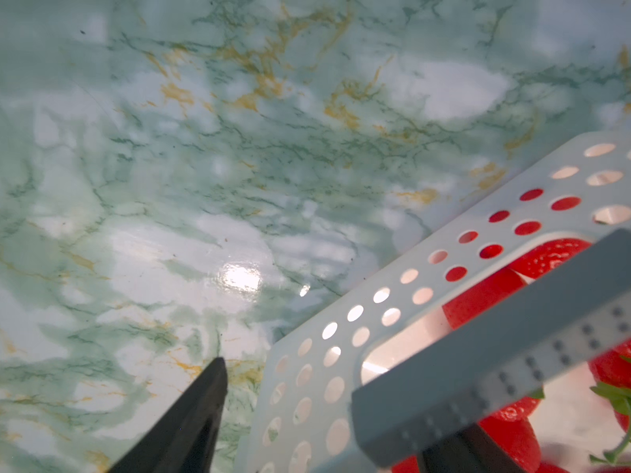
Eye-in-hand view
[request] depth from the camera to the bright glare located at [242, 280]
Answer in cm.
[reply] 14.4
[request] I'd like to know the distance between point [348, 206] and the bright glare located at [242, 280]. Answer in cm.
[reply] 6.7
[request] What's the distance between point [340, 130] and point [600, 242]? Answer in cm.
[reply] 9.3
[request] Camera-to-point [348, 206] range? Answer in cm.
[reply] 13.4
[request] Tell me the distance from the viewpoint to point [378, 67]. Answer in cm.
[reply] 11.3
